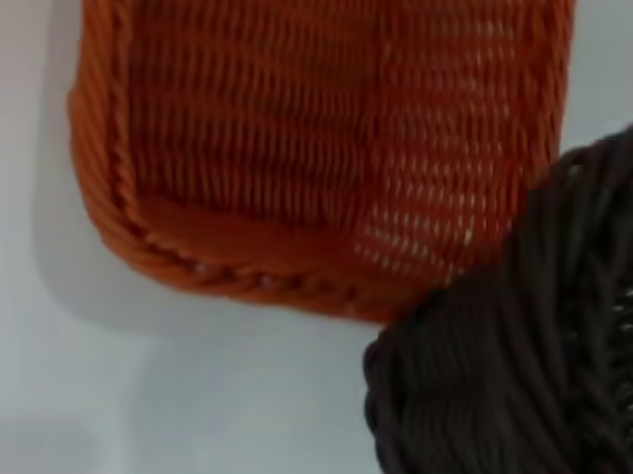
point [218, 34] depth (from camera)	36.4 centimetres.
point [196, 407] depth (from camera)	38.2 centimetres.
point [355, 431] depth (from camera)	43.3 centimetres.
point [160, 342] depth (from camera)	37.0 centimetres.
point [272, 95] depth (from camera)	38.0 centimetres.
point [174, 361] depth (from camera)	37.4 centimetres.
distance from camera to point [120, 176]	26.0 centimetres.
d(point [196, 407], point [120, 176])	14.9 centimetres.
